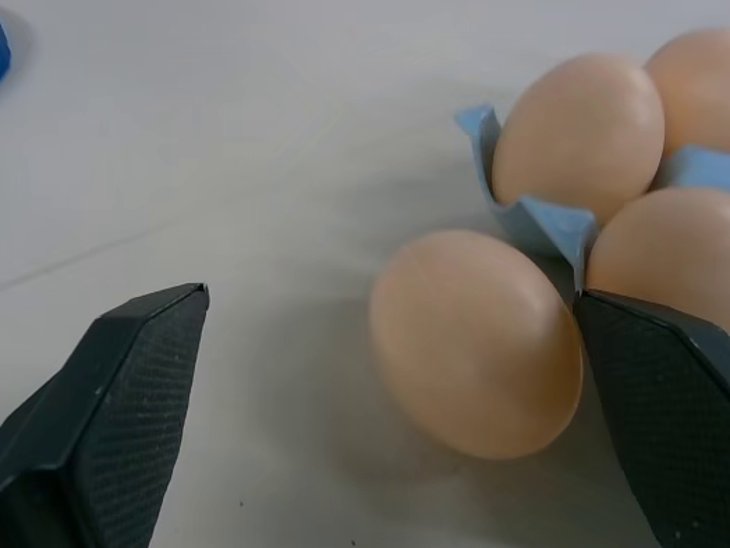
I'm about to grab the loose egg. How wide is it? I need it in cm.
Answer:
4.6 centimeters
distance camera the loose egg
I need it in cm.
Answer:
9.4 centimeters
